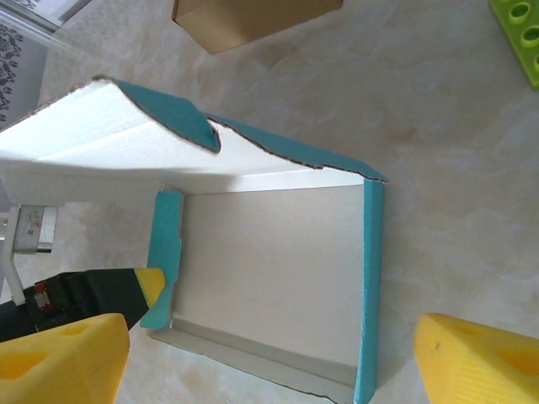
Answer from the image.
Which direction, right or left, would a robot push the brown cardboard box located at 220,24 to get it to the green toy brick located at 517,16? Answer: Right
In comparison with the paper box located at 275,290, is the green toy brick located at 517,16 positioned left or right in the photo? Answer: Right
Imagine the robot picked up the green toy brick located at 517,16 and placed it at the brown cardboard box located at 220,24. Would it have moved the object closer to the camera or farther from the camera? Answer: Farther
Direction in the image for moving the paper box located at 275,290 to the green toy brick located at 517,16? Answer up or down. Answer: Up
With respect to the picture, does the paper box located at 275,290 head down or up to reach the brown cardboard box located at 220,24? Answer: Up
